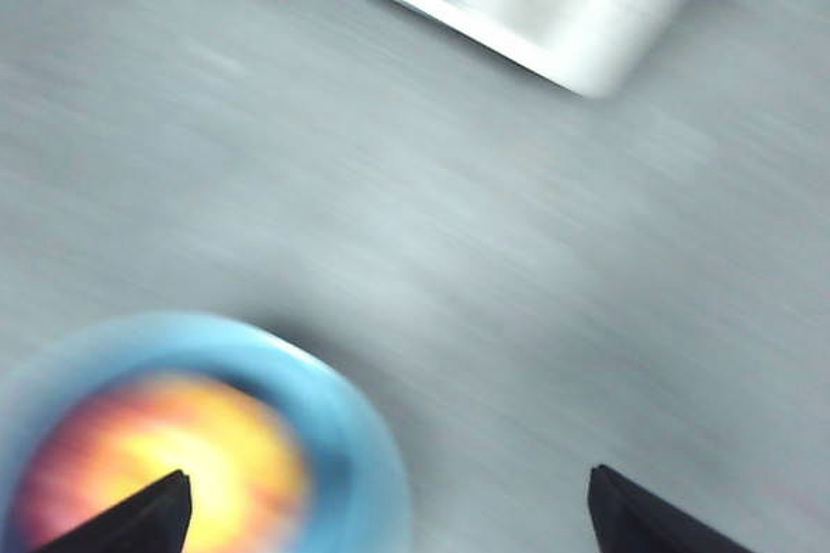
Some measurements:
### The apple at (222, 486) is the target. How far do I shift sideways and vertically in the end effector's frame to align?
Go 0.050 m to the left and 0.036 m down.

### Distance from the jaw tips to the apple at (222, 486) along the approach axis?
Close to 0.053 m.

